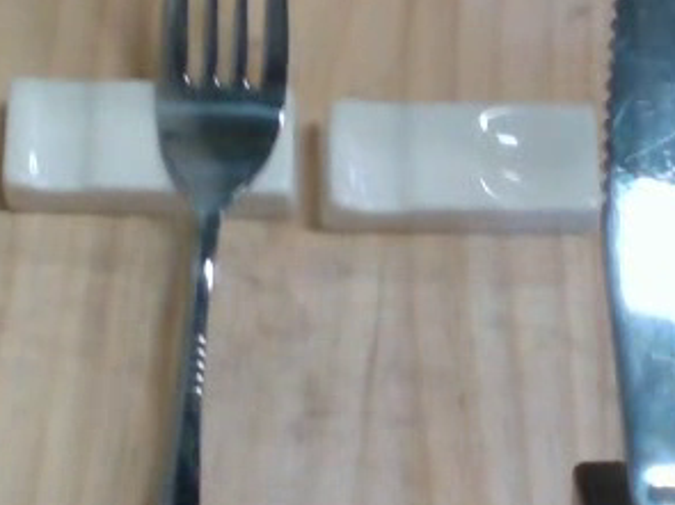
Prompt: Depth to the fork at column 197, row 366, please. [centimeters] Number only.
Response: 36.3

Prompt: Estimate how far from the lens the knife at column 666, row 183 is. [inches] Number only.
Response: 6.7

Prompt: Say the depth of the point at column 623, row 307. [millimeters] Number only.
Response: 170

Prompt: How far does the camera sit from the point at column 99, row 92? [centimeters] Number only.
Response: 37.5

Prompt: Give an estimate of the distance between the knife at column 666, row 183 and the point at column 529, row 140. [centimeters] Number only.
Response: 21.0

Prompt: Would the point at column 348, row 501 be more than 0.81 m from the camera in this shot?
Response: No

